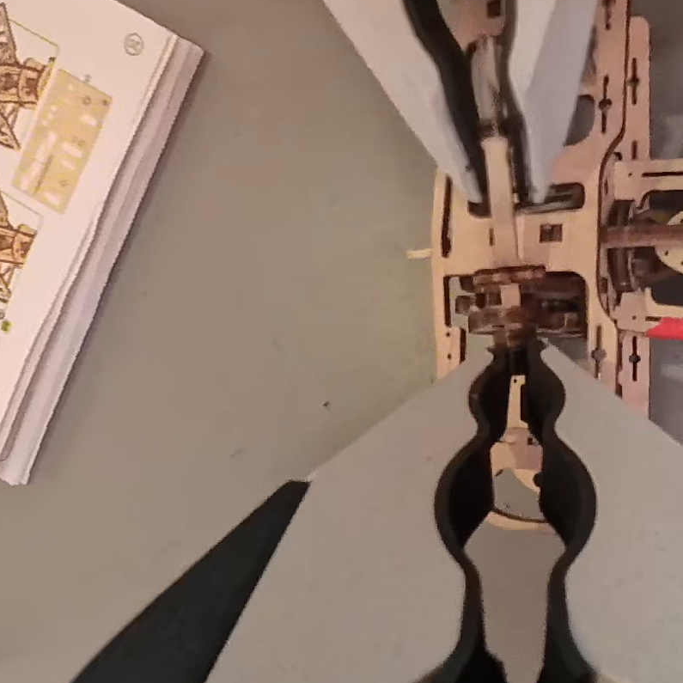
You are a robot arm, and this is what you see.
Question: Depth to the surface at (70, 31), please.
a) 42.0 cm
b) 16.3 cm
c) 10.1 cm
d) 26.2 cm
Answer: d)

Question: How far from the camera would you say the surface at (675, 6) is?
a) 17.8 cm
b) 35.5 cm
Answer: a)

Question: How far does the surface at (100, 234) lie from the point of view of this shot?
a) 26.2 cm
b) 18.0 cm
c) 38.2 cm
d) 55.8 cm
Answer: a)

Question: Estimate the extra distance from the camera to the surface at (21, 280) compared with the surface at (499, 151).
a) 13.1 cm
b) 5.4 cm
c) 8.4 cm
Answer: a)

